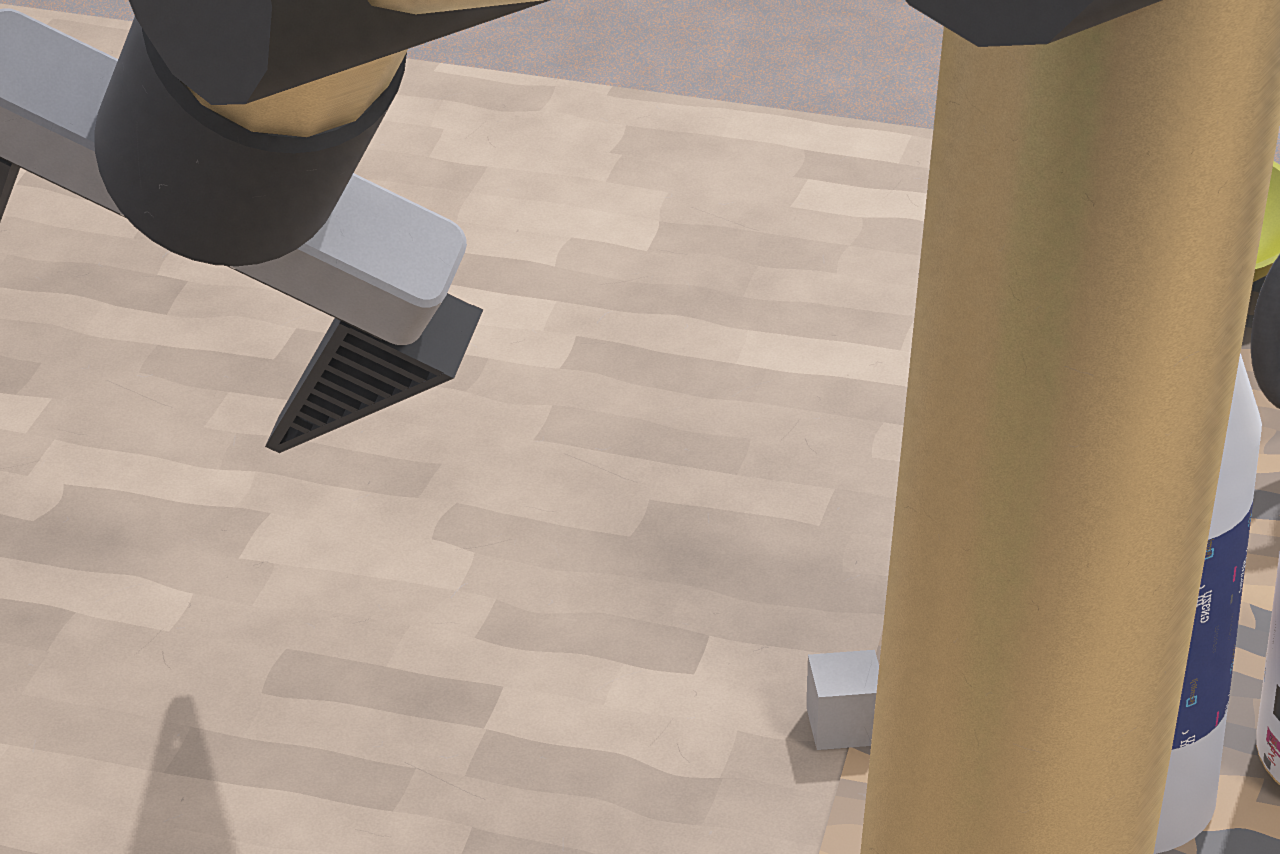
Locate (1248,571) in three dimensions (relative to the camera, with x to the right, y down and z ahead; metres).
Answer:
(0.201, 0.048, 1.143)

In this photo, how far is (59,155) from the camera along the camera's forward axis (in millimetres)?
951

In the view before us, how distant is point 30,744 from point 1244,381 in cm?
39.2

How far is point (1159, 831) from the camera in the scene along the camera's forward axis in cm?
102.4

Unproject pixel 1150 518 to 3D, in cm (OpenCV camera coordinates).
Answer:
(9.8, 1.8, 66.3)

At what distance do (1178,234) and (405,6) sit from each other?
9.38 inches

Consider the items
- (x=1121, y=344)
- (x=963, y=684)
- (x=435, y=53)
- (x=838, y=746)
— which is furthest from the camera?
(x=435, y=53)

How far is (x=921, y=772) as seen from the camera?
71.3 cm

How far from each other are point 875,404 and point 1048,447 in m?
0.577

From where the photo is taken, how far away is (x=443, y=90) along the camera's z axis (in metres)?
1.413

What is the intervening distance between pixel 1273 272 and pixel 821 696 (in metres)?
0.220

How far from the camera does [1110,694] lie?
2.257 ft

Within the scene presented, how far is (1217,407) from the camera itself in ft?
2.164

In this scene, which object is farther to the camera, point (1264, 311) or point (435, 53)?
point (435, 53)

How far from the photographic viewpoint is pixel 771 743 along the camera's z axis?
1.073 m

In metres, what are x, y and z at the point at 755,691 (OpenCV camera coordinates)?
(0.037, 0.084, 1.094)

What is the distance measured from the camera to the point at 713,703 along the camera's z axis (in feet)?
3.572

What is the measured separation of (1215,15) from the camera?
592 mm

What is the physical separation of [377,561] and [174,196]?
267 mm

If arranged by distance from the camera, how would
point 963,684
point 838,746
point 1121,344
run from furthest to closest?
point 838,746
point 963,684
point 1121,344

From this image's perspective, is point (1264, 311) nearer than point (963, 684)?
No

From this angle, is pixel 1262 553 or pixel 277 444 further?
pixel 1262 553

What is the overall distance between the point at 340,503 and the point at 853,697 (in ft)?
0.701
